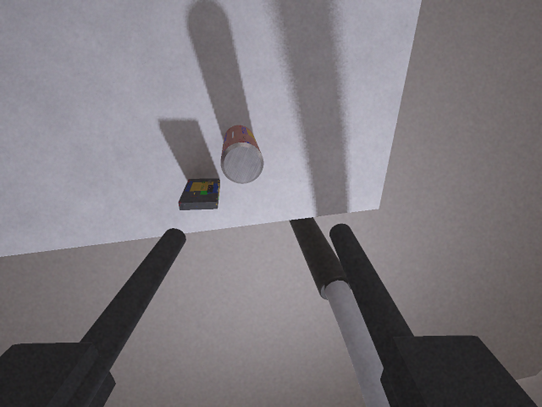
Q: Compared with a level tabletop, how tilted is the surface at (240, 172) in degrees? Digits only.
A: 0
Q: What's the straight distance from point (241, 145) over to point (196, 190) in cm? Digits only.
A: 14.3
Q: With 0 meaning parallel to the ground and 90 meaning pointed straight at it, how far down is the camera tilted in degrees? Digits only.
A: 61
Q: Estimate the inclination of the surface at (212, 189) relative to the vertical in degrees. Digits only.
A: 0
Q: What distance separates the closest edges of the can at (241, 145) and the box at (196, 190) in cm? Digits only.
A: 5.2
